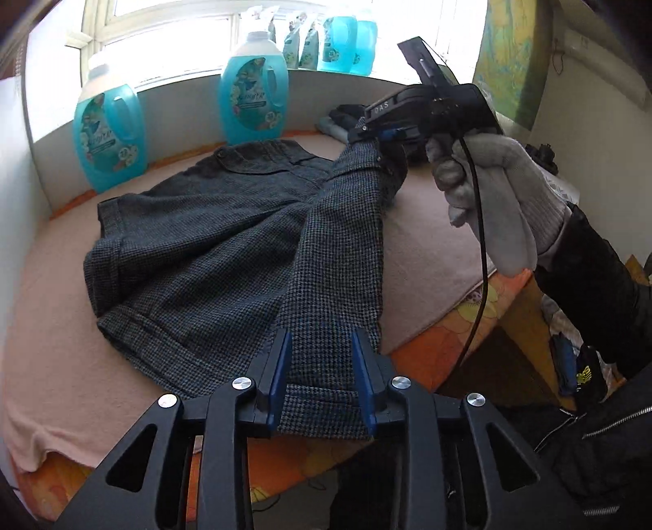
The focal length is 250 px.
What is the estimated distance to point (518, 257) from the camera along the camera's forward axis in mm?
157

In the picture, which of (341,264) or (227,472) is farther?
(341,264)

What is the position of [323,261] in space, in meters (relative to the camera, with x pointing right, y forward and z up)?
(0.002, 0.184, 0.007)

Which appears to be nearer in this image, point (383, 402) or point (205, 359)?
point (383, 402)

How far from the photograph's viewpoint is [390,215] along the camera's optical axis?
1.092 ft

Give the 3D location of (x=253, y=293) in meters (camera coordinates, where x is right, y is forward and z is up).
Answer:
(-0.056, 0.203, -0.019)

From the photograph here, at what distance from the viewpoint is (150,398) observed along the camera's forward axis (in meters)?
0.137

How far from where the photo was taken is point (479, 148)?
0.149 m

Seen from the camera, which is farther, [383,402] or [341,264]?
[341,264]

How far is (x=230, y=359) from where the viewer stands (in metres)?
0.162

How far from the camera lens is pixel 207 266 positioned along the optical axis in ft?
0.677

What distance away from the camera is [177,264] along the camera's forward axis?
0.664 ft

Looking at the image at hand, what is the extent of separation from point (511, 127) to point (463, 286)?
170.2cm

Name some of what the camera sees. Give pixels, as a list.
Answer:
- pink-covered table (53, 326)

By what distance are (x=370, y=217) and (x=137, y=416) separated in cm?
24.8

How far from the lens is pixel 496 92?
840 millimetres

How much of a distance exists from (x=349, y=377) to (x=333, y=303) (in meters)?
0.051

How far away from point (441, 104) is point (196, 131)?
21.08 inches
